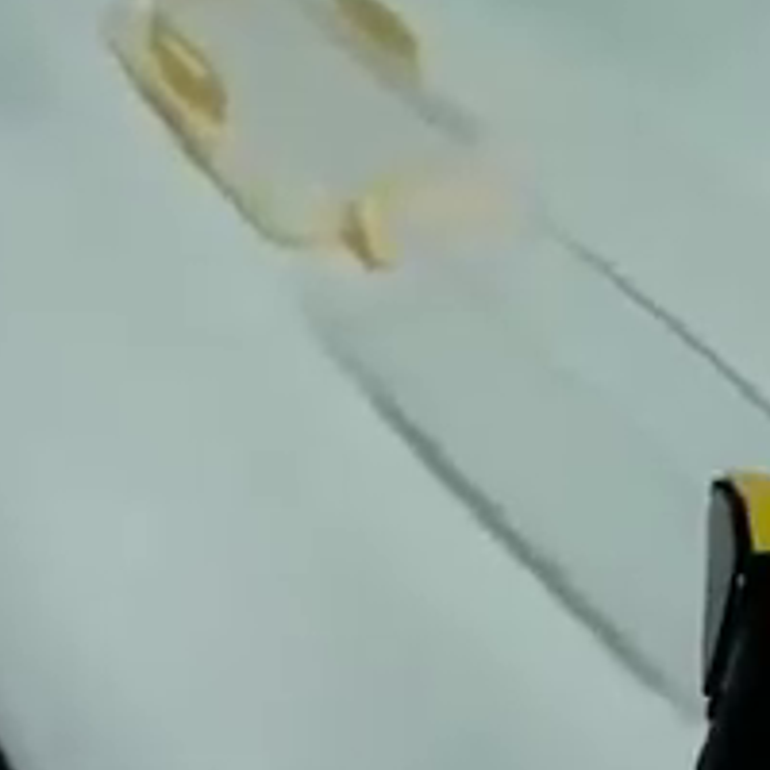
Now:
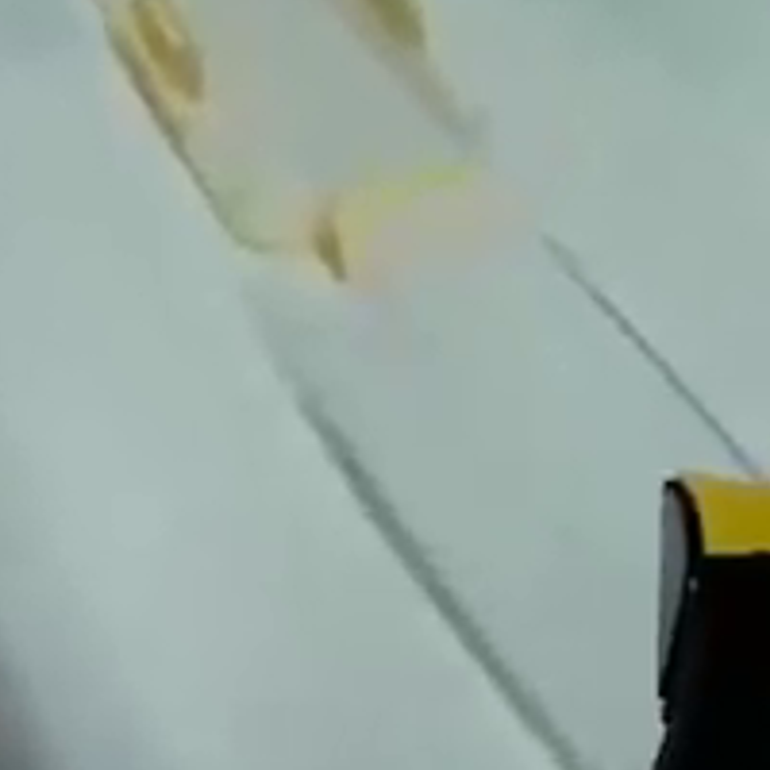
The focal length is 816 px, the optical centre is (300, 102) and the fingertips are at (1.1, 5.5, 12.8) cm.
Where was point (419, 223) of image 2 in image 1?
[435, 213]
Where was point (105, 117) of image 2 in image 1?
[130, 145]
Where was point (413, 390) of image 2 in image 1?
[451, 356]
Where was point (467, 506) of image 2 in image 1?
[518, 452]
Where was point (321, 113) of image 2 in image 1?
[332, 127]
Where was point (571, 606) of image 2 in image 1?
[633, 546]
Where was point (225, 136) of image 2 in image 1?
[244, 151]
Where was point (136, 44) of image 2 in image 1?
[157, 78]
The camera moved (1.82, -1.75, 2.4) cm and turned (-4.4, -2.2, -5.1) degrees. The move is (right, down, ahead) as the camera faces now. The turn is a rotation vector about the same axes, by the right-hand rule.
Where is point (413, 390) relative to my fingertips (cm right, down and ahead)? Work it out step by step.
Same point in image 1: (451, 356)
Lens distortion: significant, but it mostly cancels in the depth
Corrected for the turn = (451, 356) rotated by (4.4, 2.2, 5.1) degrees = (460, 304)
Shift in y = 304 - 390 = -86 px
Pixels from centre = 304 - 102 = 202 px
Depth = (focal length · move down - pixels from centre · move ahead) / shift = (816 · (-1.75) - 202 · 2.4) / (-86) = (-1428 - 484.8) / (-86) = -1912.8 / (-86) = 22.2 cm
Right of the camera ≈ 3.3 cm
Down from the camera ≈ 8.3 cm
Offset = (right, down, depth) - fingertips = (3.3, 8.3, 22.2) - (1.1, 5.5, 12.8) = (2.2, 2.8, 9.4) cm
Between the fingers? no
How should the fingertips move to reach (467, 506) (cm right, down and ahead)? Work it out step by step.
Same point in image 1: (518, 452)
Lens distortion: significant, but it mostly cancels in the depth
Corrected for the turn = (518, 452) rotated by (4.4, 2.2, 5.1) degrees = (516, 402)
Shift in y = 402 - 506 = -104 px
Pixels from centre = 402 - 102 = 300 px
Depth = (focal length · move down - pixels from centre · move ahead) / shift = (816 · (-1.75) - 300 · 2.4) / (-104) = (-1428 - 720) / (-104) = -2148 / (-104) = 20.7 cm
Right of the camera ≈ 4.7 cm
Down from the camera ≈ 11.4 cm
Offset = (right, down, depth) - fingertips = (4.7, 11.4, 20.7) - (1.1, 5.5, 12.8) = (3.6, 5.9, 7.9) cm
Between the fingers? no
